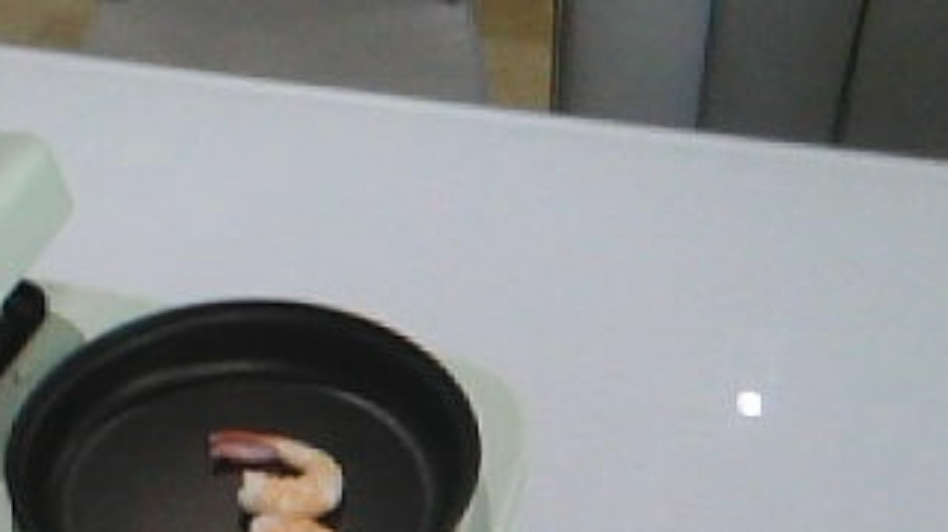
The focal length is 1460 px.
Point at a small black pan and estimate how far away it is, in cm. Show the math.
Position in the image: (114, 488)
Edge pixels: (7, 471), (476, 471)
Span in the image = 476 − 7 = 469 px
True span ≈ 16.0 cm
Distance from the camera = focal length × true span / span in the image = 1460 × 16.0 / 469 = 49.8 cm
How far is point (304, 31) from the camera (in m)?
1.64
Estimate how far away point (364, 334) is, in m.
0.55
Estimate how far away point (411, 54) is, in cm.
159.2
